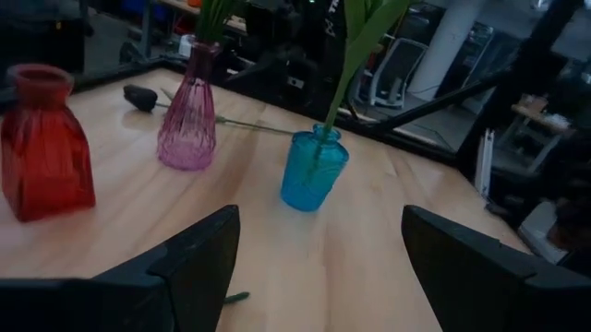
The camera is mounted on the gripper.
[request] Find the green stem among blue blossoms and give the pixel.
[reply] I can't find the green stem among blue blossoms in this picture.
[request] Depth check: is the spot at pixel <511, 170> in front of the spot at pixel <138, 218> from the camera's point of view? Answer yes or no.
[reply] no
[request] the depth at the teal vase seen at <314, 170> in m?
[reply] 0.334 m
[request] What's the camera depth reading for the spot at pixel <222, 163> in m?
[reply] 0.395 m
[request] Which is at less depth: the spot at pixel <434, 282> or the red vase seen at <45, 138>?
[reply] the spot at pixel <434, 282>
